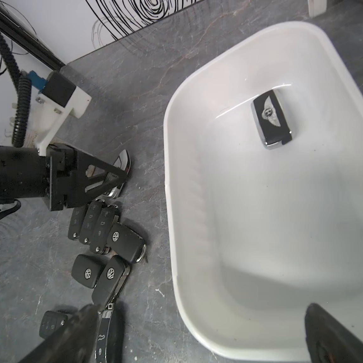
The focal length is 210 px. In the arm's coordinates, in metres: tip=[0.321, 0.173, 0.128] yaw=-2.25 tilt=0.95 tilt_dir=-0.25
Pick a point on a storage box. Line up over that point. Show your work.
Storage box: at (193, 213)
Going straight down, the gripper lands at: (270, 292)
Gap right in the picture ≈ -0.064 m
Gap up in the picture ≈ 0.070 m
Picture right, in the arm's axes = (cos(yaw), sin(yaw)) = (cos(-2.25), sin(-2.25)) = (-0.628, -0.778)
Picture up, in the arm's axes = (-sin(yaw), cos(yaw)) = (0.778, -0.628)
Move = gap right × picture right + gap up × picture up = -0.064 × (-0.628, -0.778) + 0.070 × (0.778, -0.628) = (0.095, 0.006) m
Target = tip + move = (0.321, 0.173) + (0.095, 0.006) = (0.416, 0.179) m
Distance to move = √(0.095² + 0.006²) = 0.095 m
Lined up already (within 0.02 m)? 0.095 ≥ 0.02, so no
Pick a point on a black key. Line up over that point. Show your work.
Black key: at (273, 122)
Going straight down, the gripper lands at: (270, 292)
Gap right in the picture ≈ 0.024 m
Gap up in the picture ≈ 0.150 m
Picture right, in the arm's axes = (cos(yaw), sin(yaw)) = (cos(-2.25), sin(-2.25)) = (-0.628, -0.778)
Picture up, in the arm's axes = (-sin(yaw), cos(yaw)) = (0.778, -0.628)
Move = gap right × picture right + gap up × picture up = 0.024 × (-0.628, -0.778) + 0.150 × (0.778, -0.628) = (0.102, -0.113) m
Target = tip + move = (0.321, 0.173) + (0.102, -0.113) = (0.423, 0.060) m
Distance to move = √(0.102² + (-0.113)²) = 0.152 m
Lined up already (within 0.02 m)? 0.152 ≥ 0.02, so no
